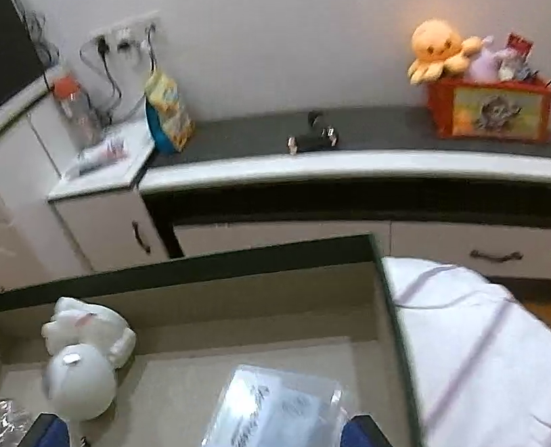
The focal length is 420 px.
In terms of distance to the camera, which is greater: the surface at 170,399 or the surface at 230,148?
The surface at 230,148.
Is the surface at 220,85 less than 79 inches away from where the picture was taken? Return a boolean.
True
Which is the closer of the two, the surface at 476,268 or the surface at 473,177?
The surface at 473,177.
Depth to the surface at 472,27, please.
About 39.8 inches.
At what distance from the camera does the surface at 386,86 appear?
About 46.5 inches.
